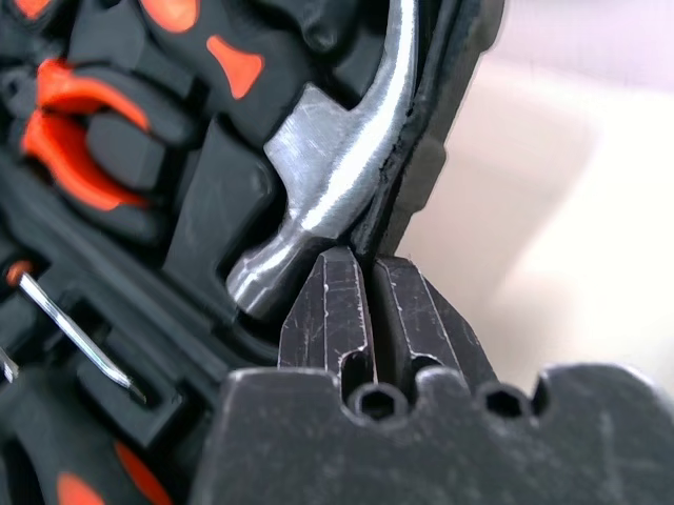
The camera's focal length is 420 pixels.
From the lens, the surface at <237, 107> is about 12.7 centimetres away.
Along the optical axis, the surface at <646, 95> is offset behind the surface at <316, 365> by 12.1 centimetres.
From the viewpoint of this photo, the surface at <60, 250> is 16.3 centimetres away.
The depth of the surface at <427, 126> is 9.8 centimetres.
